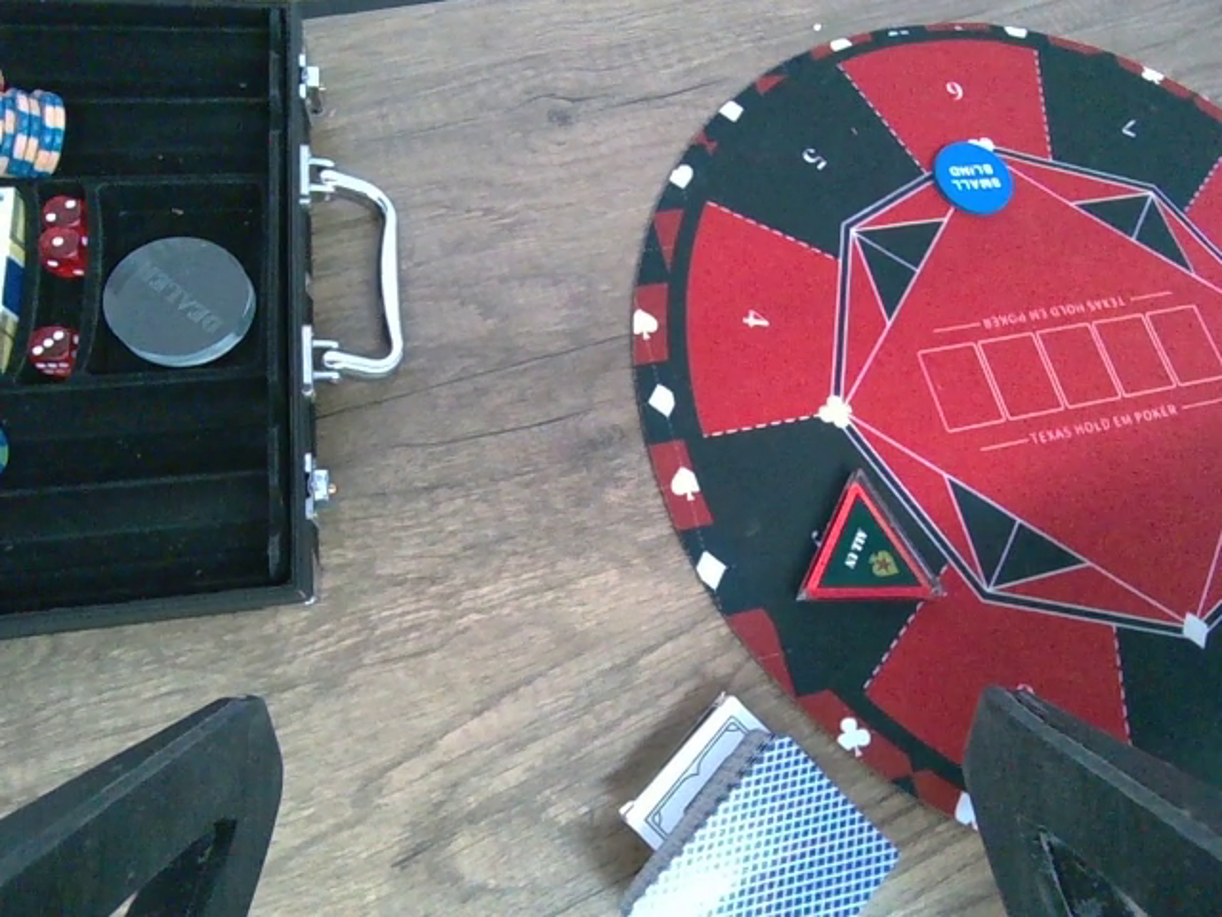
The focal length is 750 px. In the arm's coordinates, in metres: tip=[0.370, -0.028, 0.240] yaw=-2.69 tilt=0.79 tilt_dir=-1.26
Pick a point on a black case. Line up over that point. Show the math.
Black case: at (163, 491)
Going straight down, the gripper lands at: (546, 734)
Gap right in the picture ≈ -0.157 m
Gap up in the picture ≈ 0.092 m
Picture right, in the arm's axes = (cos(yaw), sin(yaw)) = (cos(-2.69), sin(-2.69)) = (-0.900, -0.436)
Picture up, in the arm's axes = (-sin(yaw), cos(yaw)) = (0.436, -0.900)
Move = gap right × picture right + gap up × picture up = -0.157 × (-0.900, -0.436) + 0.092 × (0.436, -0.900) = (0.181, -0.014) m
Goal = tip + move = (0.370, -0.028) + (0.181, -0.014) = (0.551, -0.042) m
Length of the move = √(0.181² + (-0.014)²) = 0.182 m
Already lined up (within 0.02 m)? 0.182 ≥ 0.02, so no
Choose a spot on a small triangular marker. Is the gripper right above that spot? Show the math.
Small triangular marker: at (867, 558)
Going straight down, the gripper lands at: (546, 734)
Gap right in the picture ≈ 0.147 m
Gap up in the picture ≈ 0.076 m
Picture right, in the arm's axes = (cos(yaw), sin(yaw)) = (cos(-2.69), sin(-2.69)) = (-0.900, -0.436)
Picture up, in the arm's axes = (-sin(yaw), cos(yaw)) = (0.436, -0.900)
Move = gap right × picture right + gap up × picture up = 0.147 × (-0.900, -0.436) + 0.076 × (0.436, -0.900) = (-0.099, -0.132) m
Goal = tip + move = (0.370, -0.028) + (-0.099, -0.132) = (0.271, -0.160) m
Length of the move = √((-0.099)² + (-0.132)²) = 0.165 m
Lined up (within 0.02 m)? 0.165 ≥ 0.02, so no
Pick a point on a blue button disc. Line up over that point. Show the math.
Blue button disc: at (974, 176)
Going straight down, the gripper lands at: (546, 734)
Gap right in the picture ≈ 0.241 m
Gap up in the picture ≈ 0.304 m
Picture right, in the arm's axes = (cos(yaw), sin(yaw)) = (cos(-2.69), sin(-2.69)) = (-0.900, -0.436)
Picture up, in the arm's axes = (-sin(yaw), cos(yaw)) = (0.436, -0.900)
Move = gap right × picture right + gap up × picture up = 0.241 × (-0.900, -0.436) + 0.304 × (0.436, -0.900) = (-0.084, -0.379) m
Goal = tip + move = (0.370, -0.028) + (-0.084, -0.379) = (0.286, -0.407) m
Length of the move = √((-0.084)² + (-0.379)²) = 0.388 m
Already lined up (within 0.02 m)? 0.388 ≥ 0.02, so no
